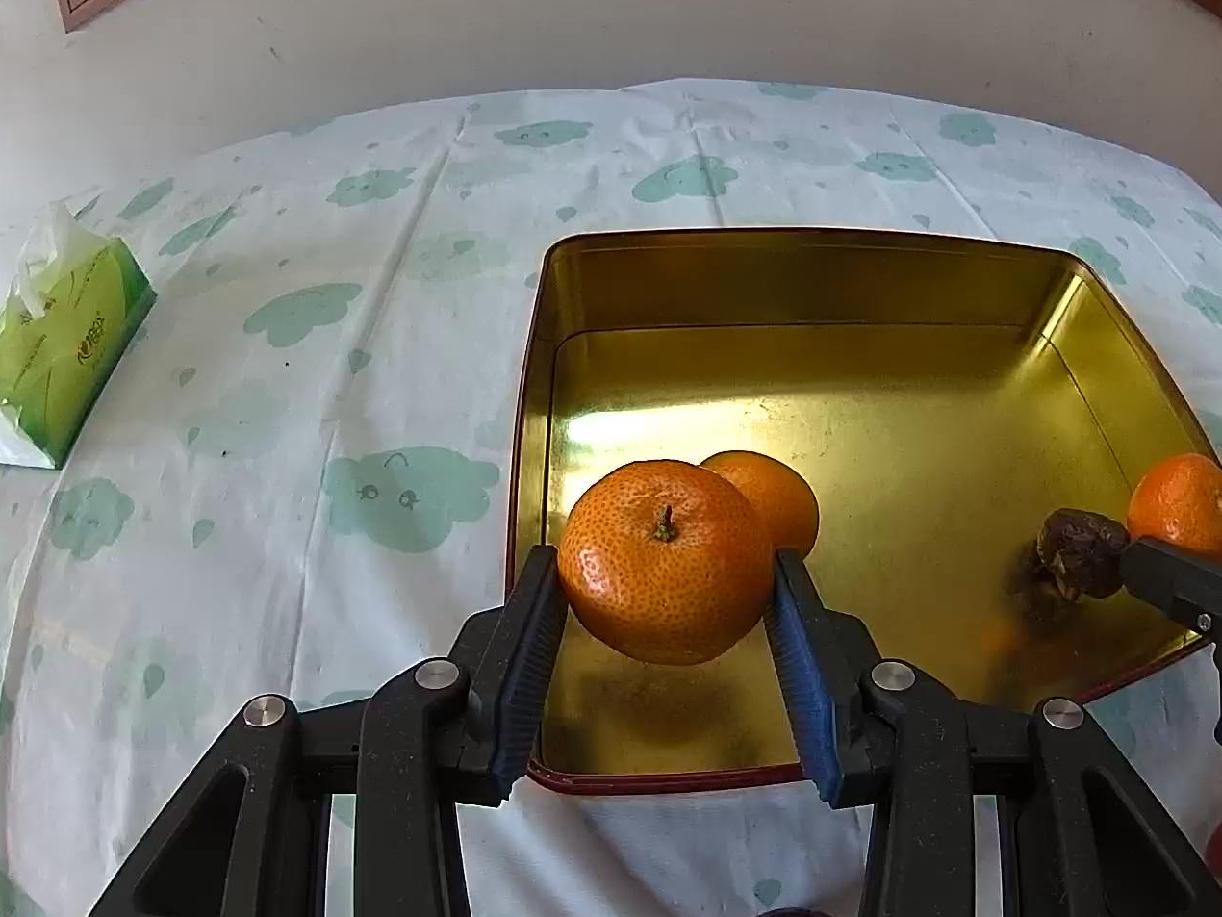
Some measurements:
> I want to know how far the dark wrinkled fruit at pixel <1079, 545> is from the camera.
15.7 cm
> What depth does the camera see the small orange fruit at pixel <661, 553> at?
10.0 cm
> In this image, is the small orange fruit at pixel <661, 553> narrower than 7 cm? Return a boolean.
True
